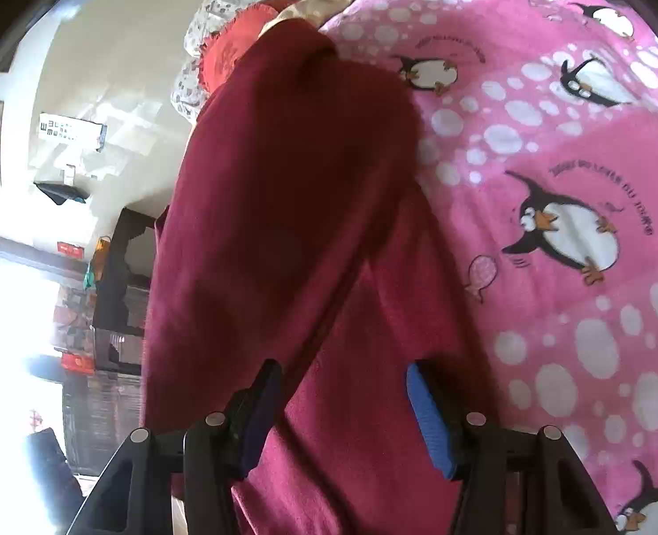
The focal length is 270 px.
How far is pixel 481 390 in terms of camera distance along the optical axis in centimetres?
8.9

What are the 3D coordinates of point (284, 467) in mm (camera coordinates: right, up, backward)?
(-30, -125, -137)

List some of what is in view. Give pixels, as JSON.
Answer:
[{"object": "penguin blanket", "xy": [557, 159]}]

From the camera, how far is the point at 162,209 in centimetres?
151.0

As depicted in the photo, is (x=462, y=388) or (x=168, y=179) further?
(x=168, y=179)

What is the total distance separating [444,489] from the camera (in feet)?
0.258

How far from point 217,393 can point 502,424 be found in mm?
131

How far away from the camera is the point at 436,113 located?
13.7cm

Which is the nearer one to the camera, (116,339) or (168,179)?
(116,339)

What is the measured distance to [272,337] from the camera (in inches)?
5.13

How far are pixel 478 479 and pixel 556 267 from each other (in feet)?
0.275

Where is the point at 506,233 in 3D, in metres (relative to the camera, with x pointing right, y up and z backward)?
(0.076, 0.017, -0.100)

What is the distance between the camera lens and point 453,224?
0.394 feet

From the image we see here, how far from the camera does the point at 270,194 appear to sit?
0.402 ft

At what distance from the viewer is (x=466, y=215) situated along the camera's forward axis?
11.6 cm

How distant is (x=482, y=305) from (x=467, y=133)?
9.3 cm

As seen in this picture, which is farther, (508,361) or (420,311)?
(420,311)

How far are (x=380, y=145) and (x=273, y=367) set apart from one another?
12.4 cm
